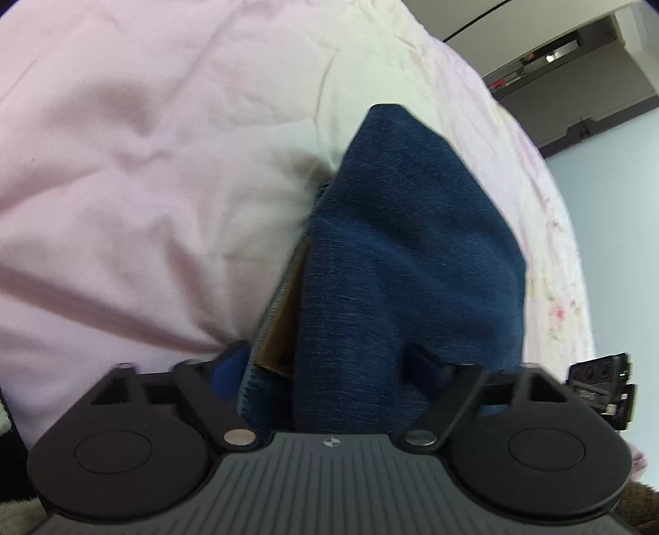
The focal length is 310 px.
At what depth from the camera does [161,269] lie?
11.7 centimetres

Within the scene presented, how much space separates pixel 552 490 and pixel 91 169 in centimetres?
17.8

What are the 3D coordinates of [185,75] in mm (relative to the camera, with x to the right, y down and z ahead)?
(-81, -111, 129)

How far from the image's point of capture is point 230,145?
148 mm

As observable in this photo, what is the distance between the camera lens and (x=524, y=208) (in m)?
0.493

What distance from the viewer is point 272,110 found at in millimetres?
171

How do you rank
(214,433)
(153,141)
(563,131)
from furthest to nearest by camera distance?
1. (563,131)
2. (153,141)
3. (214,433)

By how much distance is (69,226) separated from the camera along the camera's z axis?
0.284 ft

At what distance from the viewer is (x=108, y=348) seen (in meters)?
0.096

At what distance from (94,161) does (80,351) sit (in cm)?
7.8

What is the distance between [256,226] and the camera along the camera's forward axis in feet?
0.501

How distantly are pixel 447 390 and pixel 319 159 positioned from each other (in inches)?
6.15

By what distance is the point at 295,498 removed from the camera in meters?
0.044

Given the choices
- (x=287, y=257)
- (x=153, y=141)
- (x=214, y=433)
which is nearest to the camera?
(x=214, y=433)

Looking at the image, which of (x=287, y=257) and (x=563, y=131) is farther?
(x=563, y=131)

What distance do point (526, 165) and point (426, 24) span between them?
4.168 feet

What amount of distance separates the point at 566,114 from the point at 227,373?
3036 millimetres

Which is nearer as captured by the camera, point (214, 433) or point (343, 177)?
point (214, 433)

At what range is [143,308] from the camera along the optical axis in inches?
4.28

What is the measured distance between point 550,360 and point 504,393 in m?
0.472

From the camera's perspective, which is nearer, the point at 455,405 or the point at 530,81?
the point at 455,405

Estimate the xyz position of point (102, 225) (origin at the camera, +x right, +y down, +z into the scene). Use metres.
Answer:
(-0.093, -0.021, 0.099)

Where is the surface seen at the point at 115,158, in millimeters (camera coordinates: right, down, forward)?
(-95, -52, 103)
